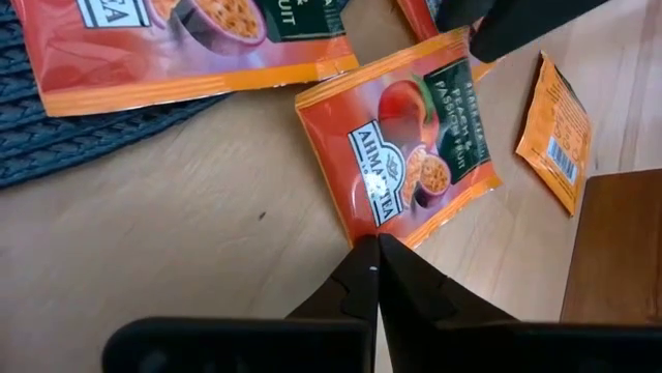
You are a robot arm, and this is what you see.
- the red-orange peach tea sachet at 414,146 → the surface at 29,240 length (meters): 0.096
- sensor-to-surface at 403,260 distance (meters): 0.083
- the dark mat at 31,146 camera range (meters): 0.062
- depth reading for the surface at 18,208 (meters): 0.061
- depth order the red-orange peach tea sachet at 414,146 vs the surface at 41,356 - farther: red-orange peach tea sachet at 414,146
